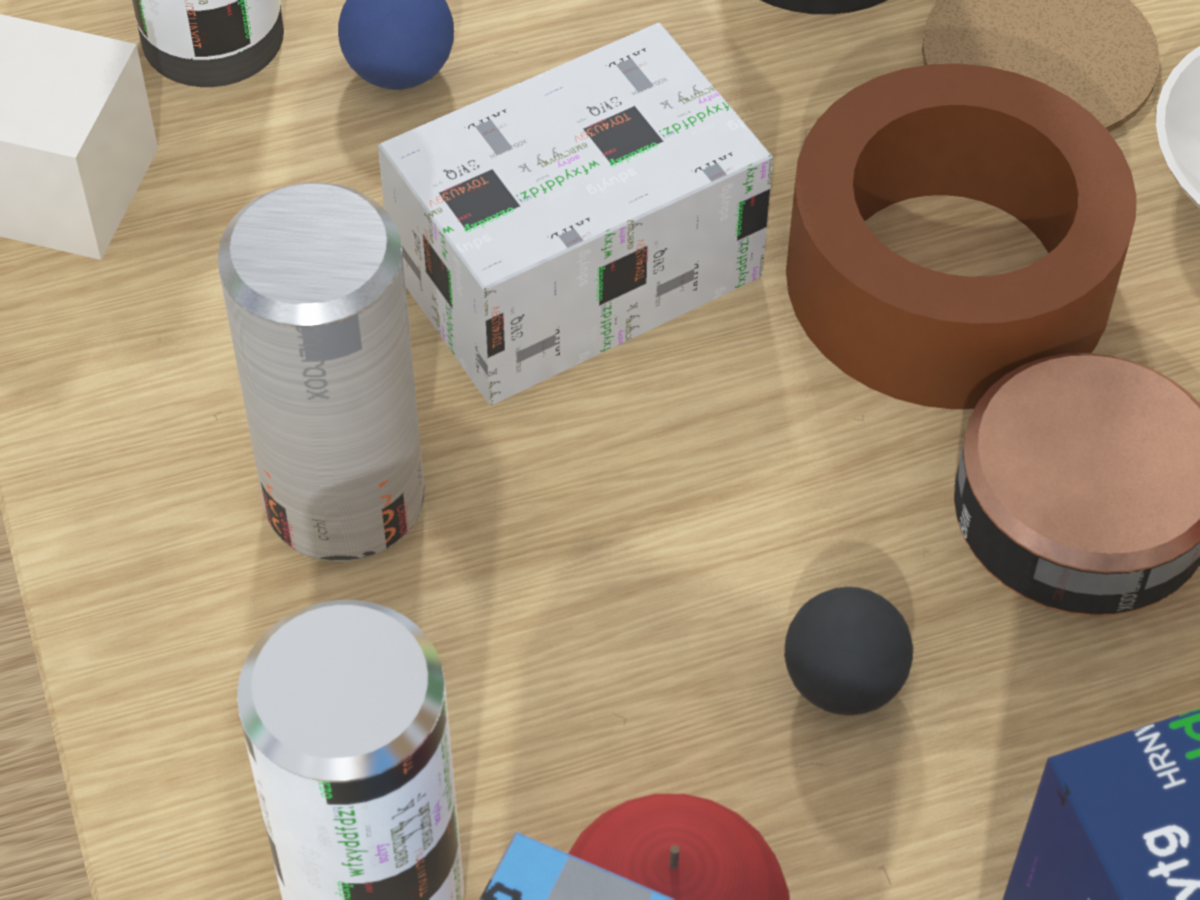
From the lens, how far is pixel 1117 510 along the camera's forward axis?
0.794 m

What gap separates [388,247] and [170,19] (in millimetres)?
232

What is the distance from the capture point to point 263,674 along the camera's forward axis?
2.118 feet

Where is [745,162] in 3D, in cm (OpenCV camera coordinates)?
(4.8, -9.5, 83.6)

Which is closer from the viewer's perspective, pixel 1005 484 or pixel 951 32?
pixel 1005 484

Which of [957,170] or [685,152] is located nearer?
[685,152]

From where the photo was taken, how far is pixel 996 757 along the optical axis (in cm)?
78.3

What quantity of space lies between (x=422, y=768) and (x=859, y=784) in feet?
0.594

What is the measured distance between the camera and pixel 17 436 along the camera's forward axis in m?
0.851

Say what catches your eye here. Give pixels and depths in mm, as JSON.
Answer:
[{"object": "ball", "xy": [396, 40], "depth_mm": 909}]

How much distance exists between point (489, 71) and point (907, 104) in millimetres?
167

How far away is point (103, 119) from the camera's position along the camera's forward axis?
34.11 inches

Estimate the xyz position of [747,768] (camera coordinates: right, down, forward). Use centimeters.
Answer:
(4.6, 9.9, 78.1)

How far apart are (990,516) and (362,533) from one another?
0.200 meters

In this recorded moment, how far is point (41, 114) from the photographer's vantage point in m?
0.861

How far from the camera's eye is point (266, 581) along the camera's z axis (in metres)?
0.819

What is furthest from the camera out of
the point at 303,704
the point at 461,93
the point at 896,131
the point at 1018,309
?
the point at 461,93

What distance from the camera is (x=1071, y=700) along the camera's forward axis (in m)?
0.795
